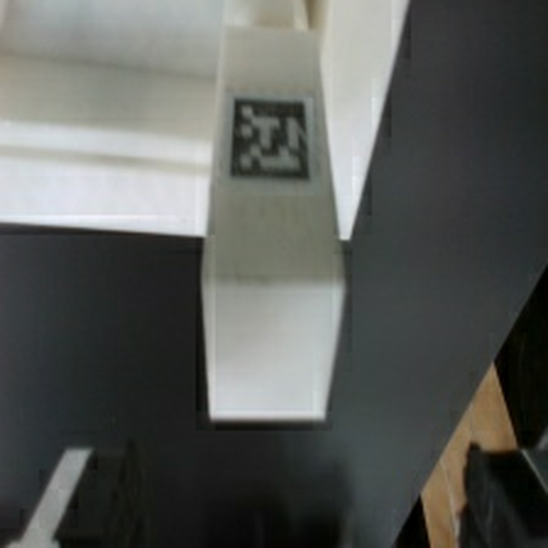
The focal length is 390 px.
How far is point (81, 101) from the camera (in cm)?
15.5
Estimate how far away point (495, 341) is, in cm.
27.8
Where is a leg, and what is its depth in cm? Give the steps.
Location: (270, 270)
Opposite edges: (209, 225), (336, 225)
Size in pixels = 336 - 209 = 127 px
Real size ≈ 3.0 cm
Depth = focal length × real size / size in pixels = 390 × 3.0 / 127 = 9.2 cm
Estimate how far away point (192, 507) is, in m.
0.363
